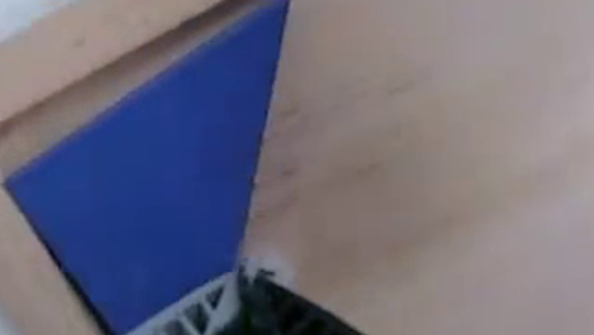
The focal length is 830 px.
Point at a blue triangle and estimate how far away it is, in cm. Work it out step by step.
Position in the image: (160, 174)
Endpoints: (141, 85), (243, 233)
Size in the image = √((243 - 141)² + (233 - 85)²) = 180 px
Actual size ≈ 2.7 cm
Depth = focal length × actual size / size in the image = 830 × 2.7 / 180 = 12.4 cm
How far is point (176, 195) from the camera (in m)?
0.124
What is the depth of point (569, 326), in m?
0.132
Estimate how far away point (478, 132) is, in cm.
12.7
